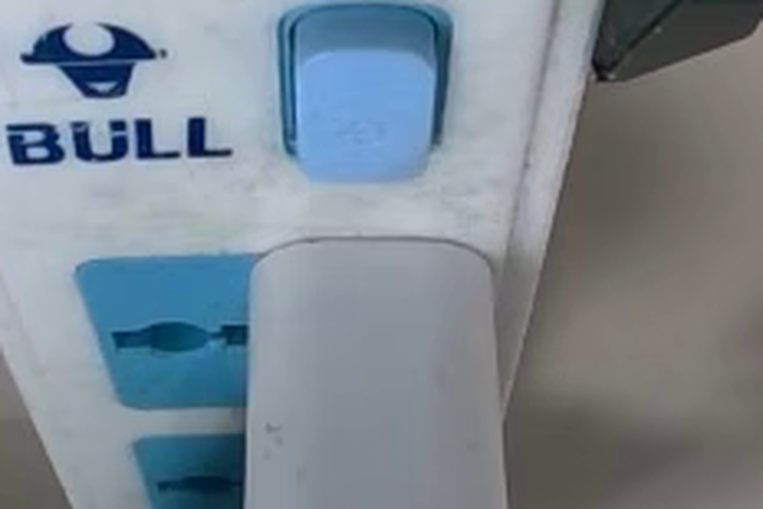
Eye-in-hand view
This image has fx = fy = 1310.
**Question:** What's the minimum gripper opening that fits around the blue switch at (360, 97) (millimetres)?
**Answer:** 12 mm.

